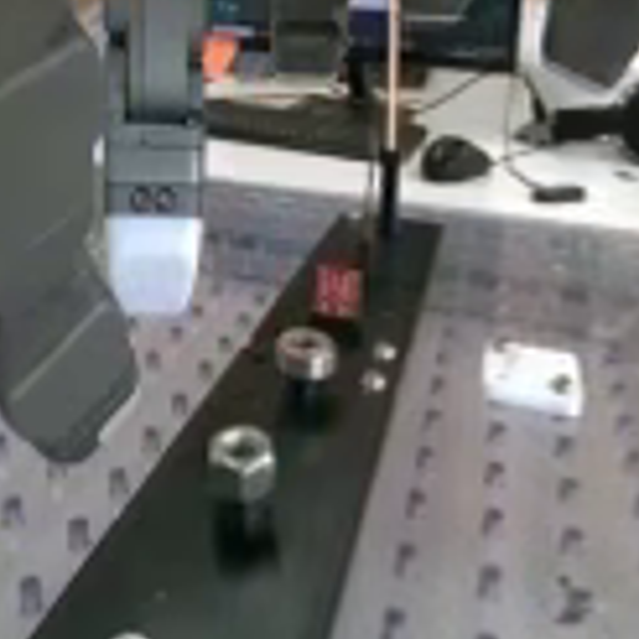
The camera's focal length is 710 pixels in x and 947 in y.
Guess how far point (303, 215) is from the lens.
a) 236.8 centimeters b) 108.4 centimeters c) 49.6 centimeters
c
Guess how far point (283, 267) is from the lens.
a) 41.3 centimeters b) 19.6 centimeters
a
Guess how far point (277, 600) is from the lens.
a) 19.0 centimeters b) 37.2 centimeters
a
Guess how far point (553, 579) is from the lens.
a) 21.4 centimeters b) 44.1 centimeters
a
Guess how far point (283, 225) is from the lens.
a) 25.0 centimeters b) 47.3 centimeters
b
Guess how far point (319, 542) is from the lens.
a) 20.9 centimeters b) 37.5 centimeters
a
